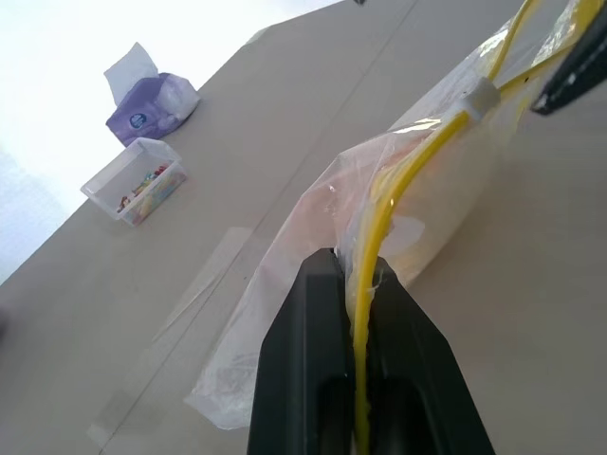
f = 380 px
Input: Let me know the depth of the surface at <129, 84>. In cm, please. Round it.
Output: 59 centimeters
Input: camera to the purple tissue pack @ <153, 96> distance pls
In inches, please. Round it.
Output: 23 inches
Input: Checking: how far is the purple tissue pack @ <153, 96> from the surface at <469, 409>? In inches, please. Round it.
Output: 25 inches
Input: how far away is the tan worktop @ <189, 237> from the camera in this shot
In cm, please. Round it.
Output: 34 centimeters
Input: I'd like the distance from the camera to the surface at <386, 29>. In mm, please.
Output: 443 millimeters
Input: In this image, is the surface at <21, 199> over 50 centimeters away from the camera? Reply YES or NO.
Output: YES
